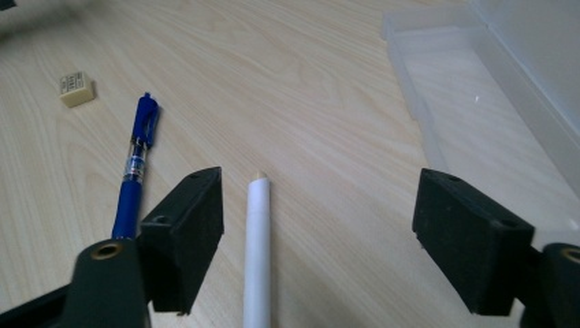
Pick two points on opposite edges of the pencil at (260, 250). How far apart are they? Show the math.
True size ≈ 1.3 cm
Endpoints: (245, 250), (271, 250)
Size in the image = 271 - 245 = 26 px
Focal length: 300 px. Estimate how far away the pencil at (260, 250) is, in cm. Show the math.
Distance from the camera = focal length * true size / size in the image = 300 * 1.3 / 26 = 15.0 cm
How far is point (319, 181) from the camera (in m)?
0.18
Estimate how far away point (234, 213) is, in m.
0.17
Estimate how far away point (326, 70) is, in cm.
24.8
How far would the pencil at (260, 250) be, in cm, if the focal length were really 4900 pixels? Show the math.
Distance from the camera = focal length * true size / size in the image = 4900 * 1.3 / 26 = 245.0 cm
